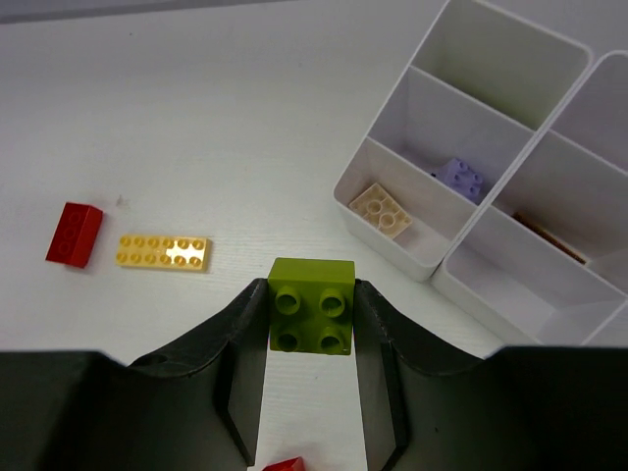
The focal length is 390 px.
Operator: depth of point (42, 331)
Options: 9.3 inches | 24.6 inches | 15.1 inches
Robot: 15.1 inches
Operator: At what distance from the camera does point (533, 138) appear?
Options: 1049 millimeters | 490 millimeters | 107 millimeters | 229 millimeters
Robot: 229 millimeters
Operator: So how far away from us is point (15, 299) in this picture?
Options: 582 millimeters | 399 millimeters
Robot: 399 millimeters
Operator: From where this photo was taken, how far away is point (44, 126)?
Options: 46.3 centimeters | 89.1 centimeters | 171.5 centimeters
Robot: 46.3 centimeters
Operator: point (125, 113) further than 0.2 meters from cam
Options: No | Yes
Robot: Yes
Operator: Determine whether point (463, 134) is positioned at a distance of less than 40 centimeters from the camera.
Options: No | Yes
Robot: Yes
